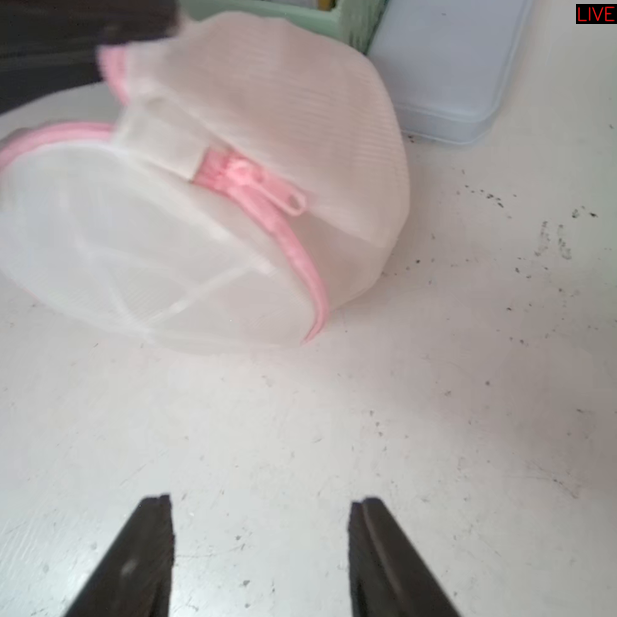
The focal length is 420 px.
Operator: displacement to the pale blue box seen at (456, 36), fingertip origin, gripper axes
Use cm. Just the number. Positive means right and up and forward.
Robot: (12.0, 9.9, 25.2)
